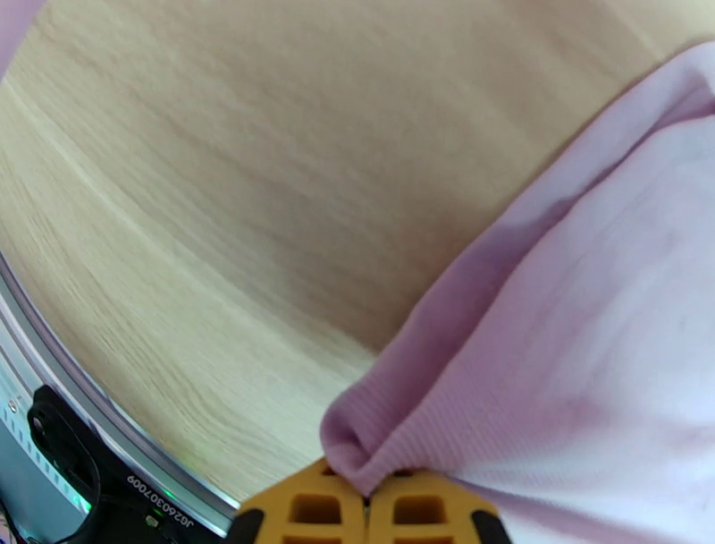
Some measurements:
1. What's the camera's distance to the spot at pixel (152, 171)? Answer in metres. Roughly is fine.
0.11 m.
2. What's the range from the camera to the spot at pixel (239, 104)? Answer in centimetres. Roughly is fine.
Somewhere near 11 cm.
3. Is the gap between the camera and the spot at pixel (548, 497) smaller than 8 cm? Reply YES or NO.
NO
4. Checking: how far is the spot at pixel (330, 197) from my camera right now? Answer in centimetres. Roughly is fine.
Somewhere near 11 cm.
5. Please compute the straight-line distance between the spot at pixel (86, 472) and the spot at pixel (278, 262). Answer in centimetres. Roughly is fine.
Straight line: 20 cm.
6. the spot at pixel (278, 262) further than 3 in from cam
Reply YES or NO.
YES
